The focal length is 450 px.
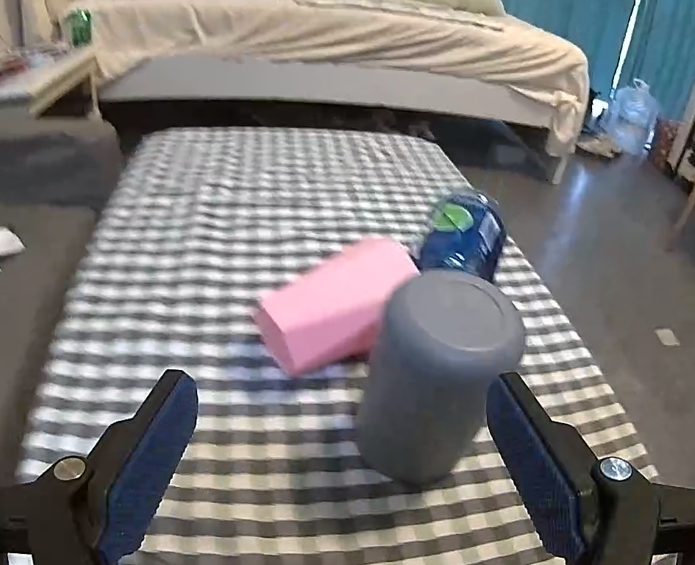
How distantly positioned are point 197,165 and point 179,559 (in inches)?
15.97

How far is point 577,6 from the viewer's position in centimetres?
262.8

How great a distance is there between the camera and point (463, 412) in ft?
0.634

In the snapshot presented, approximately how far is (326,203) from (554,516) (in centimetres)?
40.0

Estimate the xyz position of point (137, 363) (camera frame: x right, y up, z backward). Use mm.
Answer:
(-136, -54, -269)

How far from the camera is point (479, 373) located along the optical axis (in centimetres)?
18.1

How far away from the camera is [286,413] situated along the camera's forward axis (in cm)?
26.1

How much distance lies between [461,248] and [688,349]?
1266 millimetres

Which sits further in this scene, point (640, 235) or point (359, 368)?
point (640, 235)

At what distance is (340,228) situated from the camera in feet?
1.365

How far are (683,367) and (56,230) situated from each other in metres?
1.566

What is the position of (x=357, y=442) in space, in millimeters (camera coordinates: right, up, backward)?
(6, -91, -246)

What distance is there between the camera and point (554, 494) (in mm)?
73

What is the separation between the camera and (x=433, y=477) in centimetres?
23.3

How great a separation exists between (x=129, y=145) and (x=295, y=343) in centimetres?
158.3

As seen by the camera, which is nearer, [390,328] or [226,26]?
[390,328]

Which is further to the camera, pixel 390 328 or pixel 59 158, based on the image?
pixel 59 158

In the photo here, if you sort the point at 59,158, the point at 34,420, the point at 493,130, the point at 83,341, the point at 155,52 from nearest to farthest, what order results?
the point at 34,420, the point at 83,341, the point at 59,158, the point at 155,52, the point at 493,130

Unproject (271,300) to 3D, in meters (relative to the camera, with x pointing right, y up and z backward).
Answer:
(-0.045, -0.011, -0.266)

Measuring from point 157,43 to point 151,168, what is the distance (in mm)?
1123

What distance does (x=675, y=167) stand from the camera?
2143mm

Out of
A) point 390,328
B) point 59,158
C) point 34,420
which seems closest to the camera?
point 390,328

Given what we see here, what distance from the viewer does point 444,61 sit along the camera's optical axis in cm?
141.6
